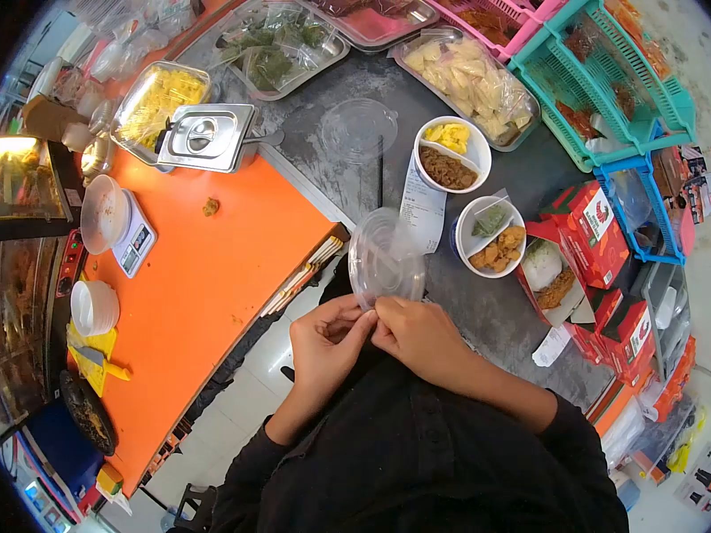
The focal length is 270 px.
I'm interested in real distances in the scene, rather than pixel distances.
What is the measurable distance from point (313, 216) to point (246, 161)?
0.560ft

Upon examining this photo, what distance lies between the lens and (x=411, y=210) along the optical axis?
44.3cm

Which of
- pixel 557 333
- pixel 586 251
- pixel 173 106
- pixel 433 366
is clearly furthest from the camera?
pixel 557 333

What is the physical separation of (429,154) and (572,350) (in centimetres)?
55.9

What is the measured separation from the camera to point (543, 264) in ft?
1.363

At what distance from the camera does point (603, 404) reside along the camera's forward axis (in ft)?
1.574

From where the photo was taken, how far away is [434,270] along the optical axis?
47.0cm

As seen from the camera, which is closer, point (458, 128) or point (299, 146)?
point (458, 128)

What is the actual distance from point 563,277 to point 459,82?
1.344 feet

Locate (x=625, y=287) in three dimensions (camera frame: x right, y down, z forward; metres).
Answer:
(0.717, 0.050, 0.457)

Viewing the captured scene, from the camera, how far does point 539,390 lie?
0.765 feet

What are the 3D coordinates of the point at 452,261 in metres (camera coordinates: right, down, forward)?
(0.174, -0.009, 0.468)

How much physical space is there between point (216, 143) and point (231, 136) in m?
0.029

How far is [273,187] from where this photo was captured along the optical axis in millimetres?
460

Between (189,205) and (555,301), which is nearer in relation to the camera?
(555,301)

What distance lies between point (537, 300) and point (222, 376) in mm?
1339

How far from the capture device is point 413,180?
1.491 feet

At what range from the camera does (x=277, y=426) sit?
25.2 centimetres

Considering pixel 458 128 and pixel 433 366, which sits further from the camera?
pixel 458 128

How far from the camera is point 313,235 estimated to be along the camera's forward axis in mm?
466

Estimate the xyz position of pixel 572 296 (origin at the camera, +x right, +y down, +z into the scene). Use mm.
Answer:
(462, 62, 446)

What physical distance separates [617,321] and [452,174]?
42.4 cm

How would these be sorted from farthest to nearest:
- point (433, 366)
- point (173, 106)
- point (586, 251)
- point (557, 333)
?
point (557, 333)
point (173, 106)
point (586, 251)
point (433, 366)
